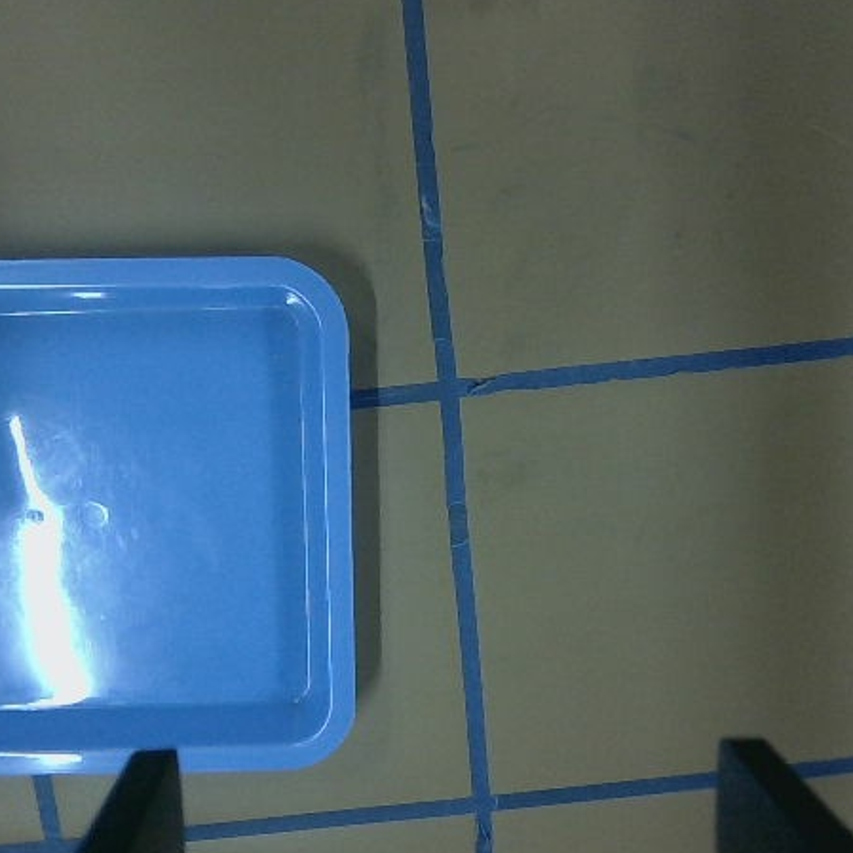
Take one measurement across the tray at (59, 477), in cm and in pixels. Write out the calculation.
Actual span ≈ 26.3 cm
Edges: (53, 260), (60, 769)
Span in pixels = √((60 − 53)² + (769 − 260)²) = 509 px
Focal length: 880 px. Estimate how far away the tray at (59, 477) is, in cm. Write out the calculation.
Depth = focal length × actual span ÷ span in pixels = 880 × 26.3 ÷ 509 = 45.5 cm
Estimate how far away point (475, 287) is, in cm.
45.4
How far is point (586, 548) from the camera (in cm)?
48.1
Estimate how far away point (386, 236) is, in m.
0.449
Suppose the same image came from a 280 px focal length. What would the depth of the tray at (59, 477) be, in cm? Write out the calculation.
Depth = focal length × actual span ÷ span in pixels = 280 × 26.3 ÷ 509 = 14.5 cm
